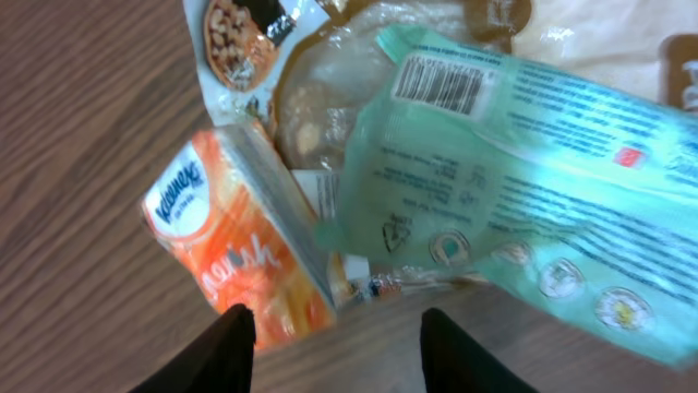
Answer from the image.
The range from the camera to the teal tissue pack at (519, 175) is 106 mm.
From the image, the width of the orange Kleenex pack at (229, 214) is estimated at 48 mm.
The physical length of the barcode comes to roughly 25 mm.
